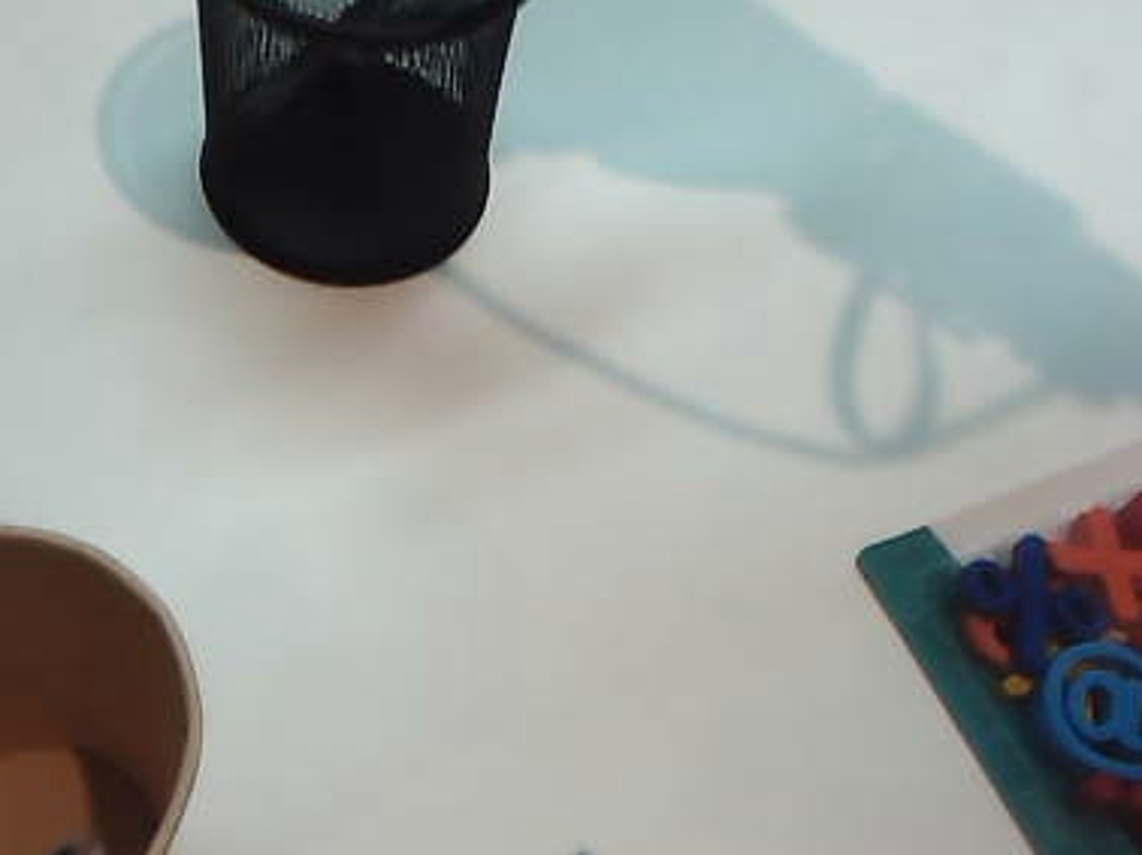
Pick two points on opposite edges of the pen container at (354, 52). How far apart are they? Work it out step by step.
Actual size ≈ 7.3 cm
Opposite edges: (200, 27), (512, 27)
Apparent size = 512 − 200 = 312 px
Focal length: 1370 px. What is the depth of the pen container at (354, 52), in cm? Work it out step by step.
Distance = focal length × actual size / apparent size = 1370 × 7.3 / 312 = 32.1 cm
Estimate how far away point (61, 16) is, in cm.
41.9
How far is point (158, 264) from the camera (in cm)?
37.5
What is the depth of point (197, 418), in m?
0.351
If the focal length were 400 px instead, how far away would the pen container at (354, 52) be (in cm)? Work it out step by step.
Distance = focal length × actual size / apparent size = 400 × 7.3 / 312 = 9.4 cm
